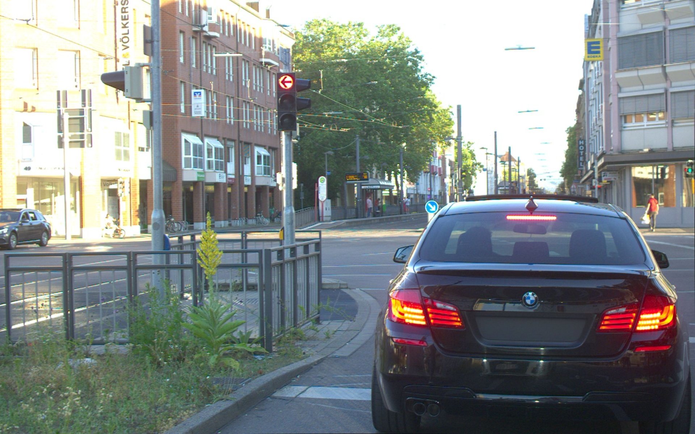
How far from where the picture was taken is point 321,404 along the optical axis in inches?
353

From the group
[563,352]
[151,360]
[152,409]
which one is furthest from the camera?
[151,360]

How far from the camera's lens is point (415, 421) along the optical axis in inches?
265

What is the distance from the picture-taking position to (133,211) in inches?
2708

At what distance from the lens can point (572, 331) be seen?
6558mm

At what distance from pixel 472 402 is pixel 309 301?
6.33m

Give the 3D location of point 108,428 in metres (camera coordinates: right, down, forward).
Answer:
(-1.49, 1.35, 7.81)

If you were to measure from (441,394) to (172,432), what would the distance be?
1.79m

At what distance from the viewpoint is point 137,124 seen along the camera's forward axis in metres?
70.4

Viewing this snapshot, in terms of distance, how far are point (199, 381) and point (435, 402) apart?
9.20ft

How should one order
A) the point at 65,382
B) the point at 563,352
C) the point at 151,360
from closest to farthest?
the point at 563,352 → the point at 65,382 → the point at 151,360

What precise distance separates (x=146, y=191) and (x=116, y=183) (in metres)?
2.45

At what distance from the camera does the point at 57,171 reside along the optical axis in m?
63.6

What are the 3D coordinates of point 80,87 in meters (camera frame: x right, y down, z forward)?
(-13.92, -6.53, 65.27)

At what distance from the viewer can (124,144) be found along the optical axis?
67.1 m

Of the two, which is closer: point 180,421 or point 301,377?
point 180,421

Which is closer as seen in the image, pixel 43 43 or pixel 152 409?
pixel 152 409

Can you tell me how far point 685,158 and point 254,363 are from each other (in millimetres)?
51798

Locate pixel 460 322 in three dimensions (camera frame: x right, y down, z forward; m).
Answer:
(0.63, 0.60, 6.76)

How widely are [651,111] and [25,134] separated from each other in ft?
104

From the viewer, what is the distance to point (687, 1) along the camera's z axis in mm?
59899

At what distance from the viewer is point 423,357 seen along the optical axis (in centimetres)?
671
